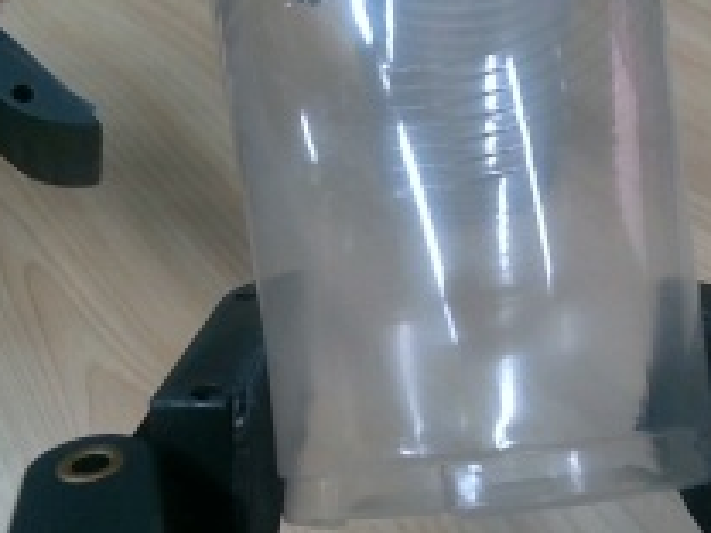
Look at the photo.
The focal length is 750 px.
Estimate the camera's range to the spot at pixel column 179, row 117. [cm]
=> 33.2 centimetres
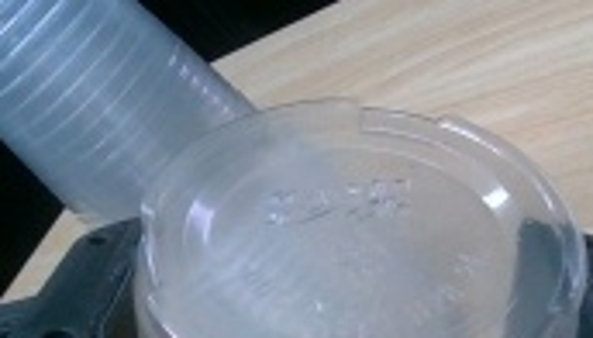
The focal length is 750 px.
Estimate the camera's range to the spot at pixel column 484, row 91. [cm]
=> 35.7 centimetres
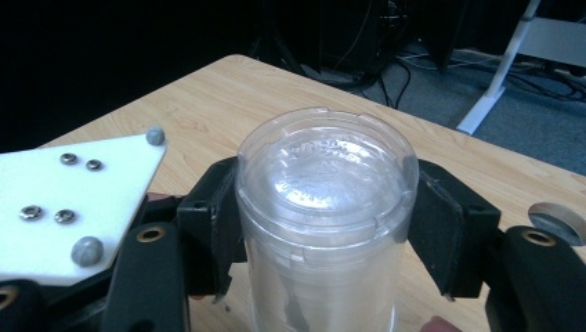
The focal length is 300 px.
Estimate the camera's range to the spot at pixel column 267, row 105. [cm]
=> 44.9 centimetres
